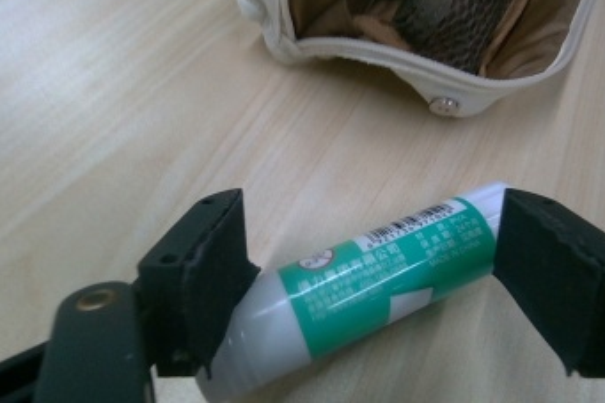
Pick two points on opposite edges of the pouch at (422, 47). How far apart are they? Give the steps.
Physical size ≈ 12.1 cm
Endpoints: (268, 47), (575, 47)
Size in the image = 575 − 268 = 307 px
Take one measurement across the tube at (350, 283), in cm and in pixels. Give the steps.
Physical size ≈ 2.5 cm
Endpoints: (334, 247), (373, 331)
Size in the image = √((373 − 334)² + (331 − 247)²) = 93 px
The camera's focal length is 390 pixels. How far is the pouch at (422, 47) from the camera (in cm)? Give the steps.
Distance = focal length × physical size ÷ size in the image = 390 × 12.1 ÷ 307 = 15.4 cm
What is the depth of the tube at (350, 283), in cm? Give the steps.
Distance = focal length × physical size ÷ size in the image = 390 × 2.5 ÷ 93 = 10.5 cm
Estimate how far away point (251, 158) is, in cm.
14.6
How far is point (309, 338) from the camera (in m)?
0.095
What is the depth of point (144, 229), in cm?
13.0
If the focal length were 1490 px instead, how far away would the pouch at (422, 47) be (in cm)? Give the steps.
Distance = focal length × physical size ÷ size in the image = 1490 × 12.1 ÷ 307 = 58.7 cm
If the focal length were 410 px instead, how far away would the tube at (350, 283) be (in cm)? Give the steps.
Distance = focal length × physical size ÷ size in the image = 410 × 2.5 ÷ 93 = 11.0 cm
